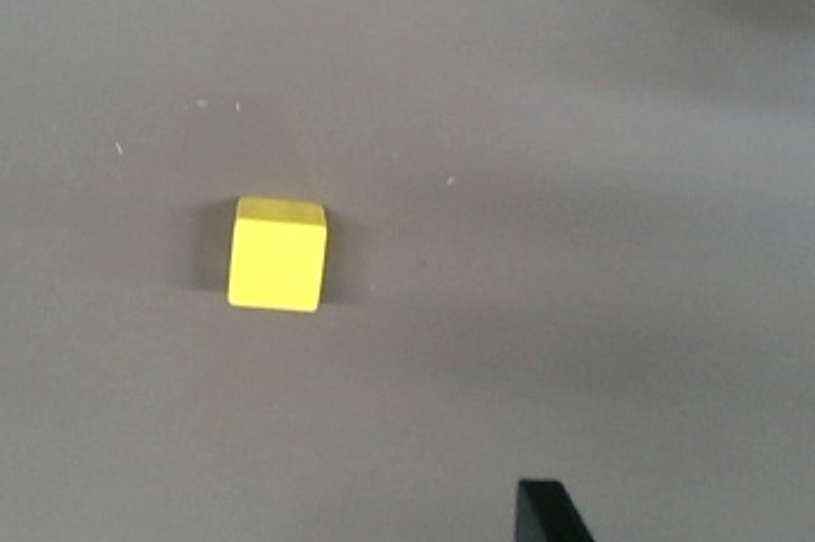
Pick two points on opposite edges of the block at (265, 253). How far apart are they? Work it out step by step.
True size ≈ 5.2 cm
Opposite edges: (229, 250), (326, 259)
Size in the image = sqrt((326 - 229)^2 + (259 - 250)^2) = 97 px
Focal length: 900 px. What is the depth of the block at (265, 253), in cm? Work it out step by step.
Depth = focal length * true size / size in the image = 900 * 5.2 / 97 = 48.2 cm
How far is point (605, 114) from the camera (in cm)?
52.2
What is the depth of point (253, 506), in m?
0.571
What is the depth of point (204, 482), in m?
0.565
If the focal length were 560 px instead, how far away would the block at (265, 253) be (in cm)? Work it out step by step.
Depth = focal length * true size / size in the image = 560 * 5.2 / 97 = 30.0 cm
